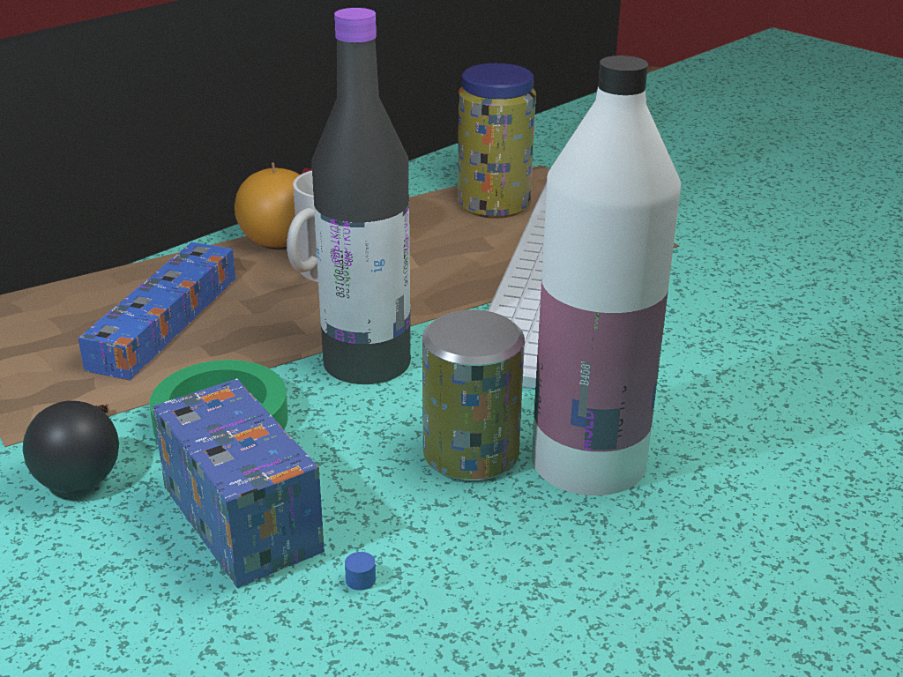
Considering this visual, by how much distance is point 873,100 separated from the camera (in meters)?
1.59

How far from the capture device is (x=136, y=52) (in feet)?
4.70

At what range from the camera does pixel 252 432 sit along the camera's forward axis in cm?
78.9

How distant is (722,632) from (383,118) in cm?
44.4

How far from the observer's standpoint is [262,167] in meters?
1.64

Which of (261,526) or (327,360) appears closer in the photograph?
(261,526)

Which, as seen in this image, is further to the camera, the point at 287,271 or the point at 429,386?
the point at 287,271

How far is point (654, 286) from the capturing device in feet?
2.54

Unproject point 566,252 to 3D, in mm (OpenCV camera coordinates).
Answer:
(76, -57, 763)

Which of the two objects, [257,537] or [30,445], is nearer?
[257,537]

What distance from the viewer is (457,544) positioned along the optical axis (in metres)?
0.81

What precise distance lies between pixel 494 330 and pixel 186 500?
0.25 m

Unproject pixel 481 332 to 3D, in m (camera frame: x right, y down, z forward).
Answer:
(0.022, -0.004, 0.836)

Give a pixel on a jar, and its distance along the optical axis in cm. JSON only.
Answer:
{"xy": [496, 139], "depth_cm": 120.1}

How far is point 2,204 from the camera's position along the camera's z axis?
4.534 ft

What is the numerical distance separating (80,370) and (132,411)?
0.269 ft

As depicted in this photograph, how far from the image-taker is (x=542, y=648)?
0.72 metres

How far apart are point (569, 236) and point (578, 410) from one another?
0.13 metres
